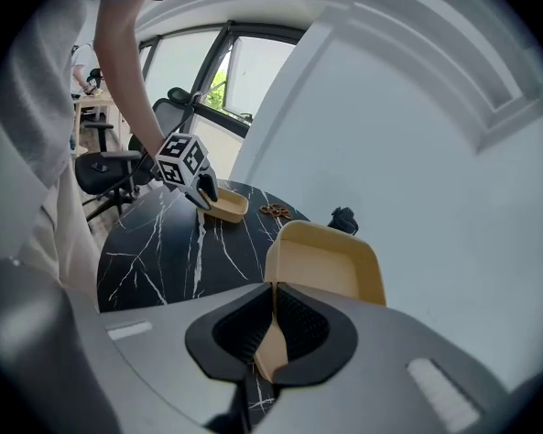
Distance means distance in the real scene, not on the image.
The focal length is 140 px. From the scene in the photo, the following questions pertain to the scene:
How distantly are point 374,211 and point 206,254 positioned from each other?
733 millimetres

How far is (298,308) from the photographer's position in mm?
78

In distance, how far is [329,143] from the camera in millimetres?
565

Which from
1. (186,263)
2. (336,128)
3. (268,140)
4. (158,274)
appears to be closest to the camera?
(158,274)

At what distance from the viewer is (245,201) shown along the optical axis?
1.631ft

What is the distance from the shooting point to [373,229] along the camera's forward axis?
62.1 cm

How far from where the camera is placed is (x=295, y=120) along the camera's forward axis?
578 mm

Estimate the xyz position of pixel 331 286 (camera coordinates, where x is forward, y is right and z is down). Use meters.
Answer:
(0.154, 0.075, 0.087)

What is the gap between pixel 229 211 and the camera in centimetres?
41.8

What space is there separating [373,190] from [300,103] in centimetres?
54.4

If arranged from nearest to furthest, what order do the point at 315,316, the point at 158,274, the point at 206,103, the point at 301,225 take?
the point at 315,316
the point at 301,225
the point at 158,274
the point at 206,103

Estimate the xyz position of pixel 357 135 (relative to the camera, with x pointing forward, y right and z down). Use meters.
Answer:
(0.500, 0.384, -0.367)

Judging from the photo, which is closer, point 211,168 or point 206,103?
point 211,168

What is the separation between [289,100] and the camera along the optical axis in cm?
53.1

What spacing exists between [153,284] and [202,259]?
0.401 ft

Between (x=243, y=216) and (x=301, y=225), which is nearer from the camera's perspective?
(x=301, y=225)

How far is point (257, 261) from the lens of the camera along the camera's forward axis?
0.380 m

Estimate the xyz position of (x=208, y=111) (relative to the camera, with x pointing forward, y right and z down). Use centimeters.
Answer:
(99.2, -57.1, -94.5)

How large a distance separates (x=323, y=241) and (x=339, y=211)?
0.324m

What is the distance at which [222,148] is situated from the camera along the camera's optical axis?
1128mm

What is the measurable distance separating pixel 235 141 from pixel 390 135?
3.488 ft

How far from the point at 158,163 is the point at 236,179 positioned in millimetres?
574

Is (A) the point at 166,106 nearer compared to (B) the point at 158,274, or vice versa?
(B) the point at 158,274
